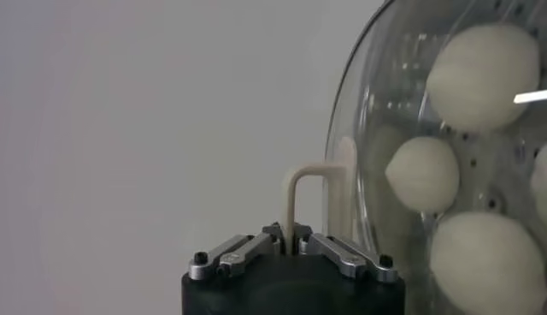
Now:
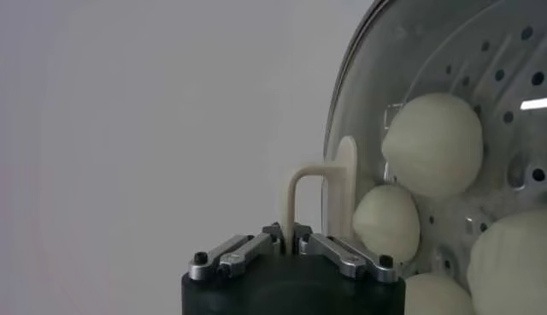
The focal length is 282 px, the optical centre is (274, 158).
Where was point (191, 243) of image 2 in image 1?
[213, 212]
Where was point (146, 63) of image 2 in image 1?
[171, 32]
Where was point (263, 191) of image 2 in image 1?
[285, 161]
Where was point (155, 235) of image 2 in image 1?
[178, 204]
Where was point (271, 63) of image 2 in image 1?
[295, 33]
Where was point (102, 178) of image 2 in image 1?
[126, 146]
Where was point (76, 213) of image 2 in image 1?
[101, 180]
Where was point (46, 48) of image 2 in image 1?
[74, 17]
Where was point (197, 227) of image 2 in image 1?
[218, 196]
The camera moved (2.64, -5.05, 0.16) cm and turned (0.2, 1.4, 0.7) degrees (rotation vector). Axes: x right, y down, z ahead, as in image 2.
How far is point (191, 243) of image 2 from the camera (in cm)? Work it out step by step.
Match in image 1: (213, 212)
Lens distortion: small
Without the rotation = (213, 212) rotated by (-0.2, -1.4, -0.7) degrees = (206, 214)
Parallax in y = 214 - 243 = -29 px
Pixels from centre = 214 - 158 = 56 px
Depth = (focal length * move down - pixels from centre * move ahead) / parallax = (282 * (-5.05) - 56 * 0.16) / (-29) = (-1424.1 - 8.96) / (-29) = -1433.06 / (-29) = 49.4 cm
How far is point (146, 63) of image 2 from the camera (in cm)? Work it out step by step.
Match in image 1: (171, 32)
Lens distortion: small
Without the rotation = (171, 32) rotated by (-0.2, -1.4, -0.7) degrees = (162, 33)
Parallax in y = 33 - 63 = -30 px
Pixels from centre = 33 - 158 = -125 px
Depth = (focal length * move down - pixels from centre * move ahead) / parallax = (282 * (-5.05) - (-125) * 0.16) / (-30) = (-1424.1 - (-20)) / (-30) = -1404.1 / (-30) = 46.8 cm
